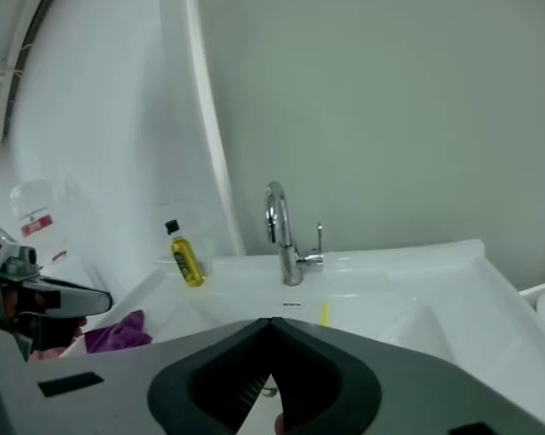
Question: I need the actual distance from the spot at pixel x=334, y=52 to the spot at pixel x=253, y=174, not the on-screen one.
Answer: 0.432 m

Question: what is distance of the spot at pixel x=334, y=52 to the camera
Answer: 0.412 m

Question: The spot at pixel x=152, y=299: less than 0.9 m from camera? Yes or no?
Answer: yes

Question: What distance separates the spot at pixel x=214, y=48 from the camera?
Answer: 0.490 m

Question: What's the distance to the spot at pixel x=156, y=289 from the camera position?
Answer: 0.538 m

